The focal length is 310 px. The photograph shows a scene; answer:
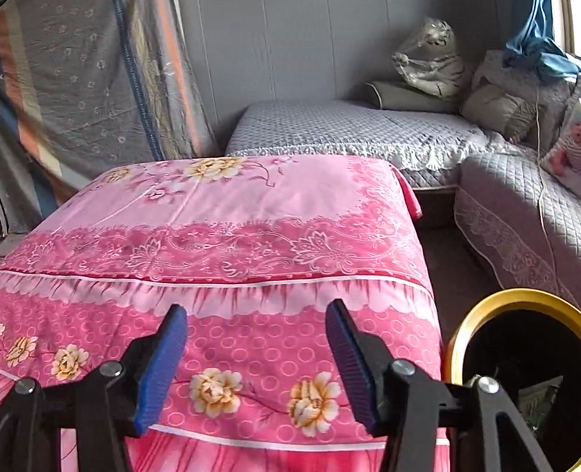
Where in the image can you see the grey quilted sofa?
[519, 212]

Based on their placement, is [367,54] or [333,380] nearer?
[333,380]

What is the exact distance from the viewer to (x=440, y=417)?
0.217ft

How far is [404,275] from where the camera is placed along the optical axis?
33.8 cm

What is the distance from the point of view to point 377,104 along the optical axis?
5.384ft

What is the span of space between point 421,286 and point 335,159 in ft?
1.149

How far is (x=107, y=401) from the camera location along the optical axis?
5.7 centimetres

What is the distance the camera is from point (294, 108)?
5.451 feet

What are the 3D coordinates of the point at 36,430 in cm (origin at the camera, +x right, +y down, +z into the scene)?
(-5.7, 4.7, 4.1)

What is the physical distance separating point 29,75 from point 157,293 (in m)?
1.786

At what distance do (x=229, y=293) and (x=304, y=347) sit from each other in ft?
0.373

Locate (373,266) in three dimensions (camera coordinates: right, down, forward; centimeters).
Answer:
(9.6, 3.5, 34.2)

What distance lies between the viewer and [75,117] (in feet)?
4.169

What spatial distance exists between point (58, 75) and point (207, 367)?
175.2cm

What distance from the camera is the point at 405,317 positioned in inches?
11.22

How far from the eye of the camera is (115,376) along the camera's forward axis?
66mm

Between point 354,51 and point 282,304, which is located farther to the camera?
point 354,51

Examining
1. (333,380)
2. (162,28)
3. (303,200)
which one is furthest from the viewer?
(162,28)
